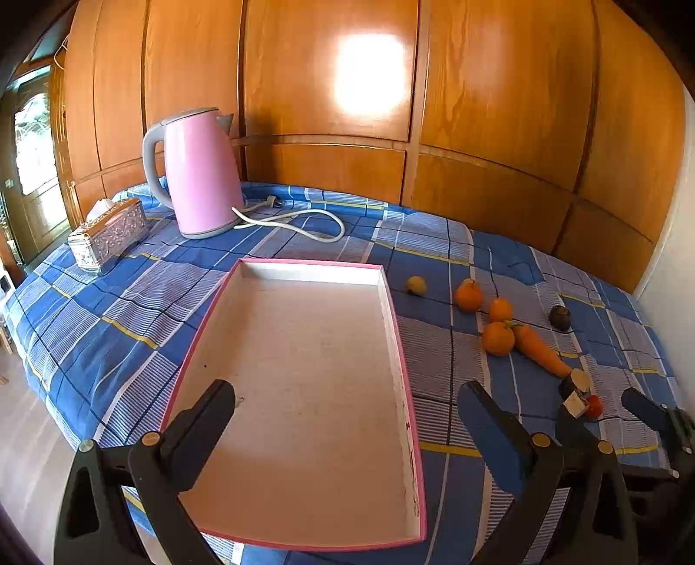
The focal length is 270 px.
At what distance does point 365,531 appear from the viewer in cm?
13.5

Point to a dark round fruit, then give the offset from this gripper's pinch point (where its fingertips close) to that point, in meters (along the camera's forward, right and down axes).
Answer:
(559, 317), offset (0.174, 0.323, -0.012)

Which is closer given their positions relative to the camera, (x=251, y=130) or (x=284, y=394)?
(x=284, y=394)

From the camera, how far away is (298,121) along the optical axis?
0.46 meters

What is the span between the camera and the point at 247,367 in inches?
9.33

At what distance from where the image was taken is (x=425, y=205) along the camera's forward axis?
524 mm

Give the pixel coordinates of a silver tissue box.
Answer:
(109, 235)

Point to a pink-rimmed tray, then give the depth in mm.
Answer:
(393, 330), 254 mm

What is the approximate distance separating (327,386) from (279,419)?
52 millimetres

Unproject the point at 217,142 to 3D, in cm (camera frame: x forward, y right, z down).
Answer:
(36.4, -22.0, -27.8)

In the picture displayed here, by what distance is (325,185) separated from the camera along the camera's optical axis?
54.6 cm

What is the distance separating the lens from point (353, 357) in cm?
25.7

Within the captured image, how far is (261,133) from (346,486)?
644 mm

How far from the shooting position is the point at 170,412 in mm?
164

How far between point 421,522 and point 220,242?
47.4cm

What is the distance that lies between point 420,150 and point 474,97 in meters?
0.17

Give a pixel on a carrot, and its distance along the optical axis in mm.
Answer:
[541, 350], 254 mm

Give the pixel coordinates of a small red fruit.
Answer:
[594,405]

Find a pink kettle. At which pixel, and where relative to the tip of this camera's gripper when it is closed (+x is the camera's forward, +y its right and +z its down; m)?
[198,174], offset (0.244, -0.254, -0.258)

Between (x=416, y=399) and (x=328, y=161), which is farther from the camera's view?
(x=328, y=161)

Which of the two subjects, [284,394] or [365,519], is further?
[284,394]

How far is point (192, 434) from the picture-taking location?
68 mm

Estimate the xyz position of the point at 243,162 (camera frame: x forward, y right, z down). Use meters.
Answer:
(0.546, -0.245, -0.337)
